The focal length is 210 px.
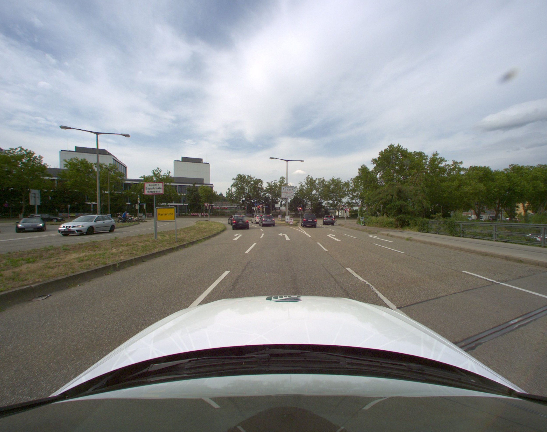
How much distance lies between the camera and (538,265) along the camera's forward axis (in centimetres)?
660

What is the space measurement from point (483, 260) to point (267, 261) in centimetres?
764

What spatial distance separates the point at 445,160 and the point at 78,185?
91087mm

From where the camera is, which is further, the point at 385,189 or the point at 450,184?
the point at 450,184

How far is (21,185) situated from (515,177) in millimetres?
133844

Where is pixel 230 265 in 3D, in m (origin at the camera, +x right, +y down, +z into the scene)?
(-1.28, 1.48, 6.46)

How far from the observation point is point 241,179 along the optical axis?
6301cm

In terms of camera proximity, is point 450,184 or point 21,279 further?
point 450,184

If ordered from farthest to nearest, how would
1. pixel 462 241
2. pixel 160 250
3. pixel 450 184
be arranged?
pixel 450 184 → pixel 462 241 → pixel 160 250

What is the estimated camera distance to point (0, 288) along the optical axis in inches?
153

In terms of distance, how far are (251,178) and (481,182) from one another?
78.8 meters

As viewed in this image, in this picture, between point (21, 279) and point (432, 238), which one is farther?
point (432, 238)

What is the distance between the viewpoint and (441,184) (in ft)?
187

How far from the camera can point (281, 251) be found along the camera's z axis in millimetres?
8866

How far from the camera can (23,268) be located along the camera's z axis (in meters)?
4.94

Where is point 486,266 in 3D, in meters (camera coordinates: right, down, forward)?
(6.61, 1.55, 6.37)

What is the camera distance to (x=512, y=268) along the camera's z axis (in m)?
6.20

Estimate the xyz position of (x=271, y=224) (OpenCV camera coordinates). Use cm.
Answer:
(-28, 104, 2750)

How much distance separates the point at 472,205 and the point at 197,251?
77155 mm

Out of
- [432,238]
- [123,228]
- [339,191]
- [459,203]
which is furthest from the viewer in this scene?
[339,191]

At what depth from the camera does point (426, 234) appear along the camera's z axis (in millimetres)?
15968

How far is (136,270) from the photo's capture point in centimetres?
606

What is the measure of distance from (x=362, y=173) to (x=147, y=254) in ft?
202
